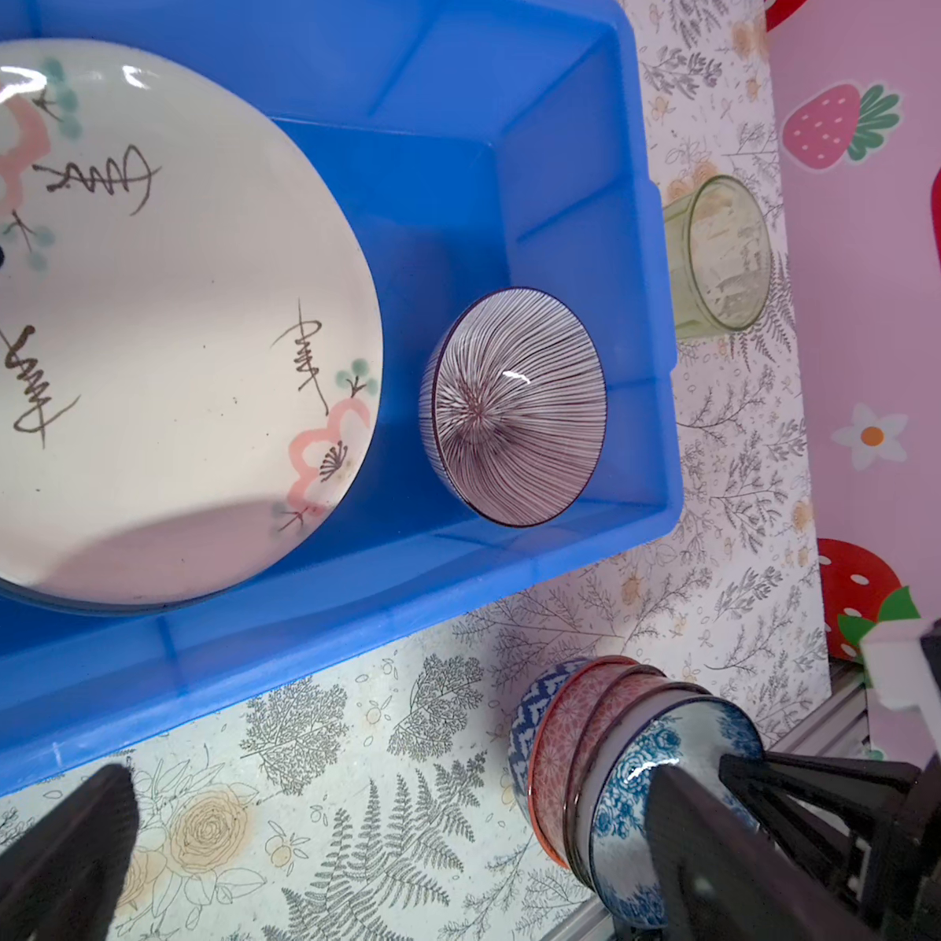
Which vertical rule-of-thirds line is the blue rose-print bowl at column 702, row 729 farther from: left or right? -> Left
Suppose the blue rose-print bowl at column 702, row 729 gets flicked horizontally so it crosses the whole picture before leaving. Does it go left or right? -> Left
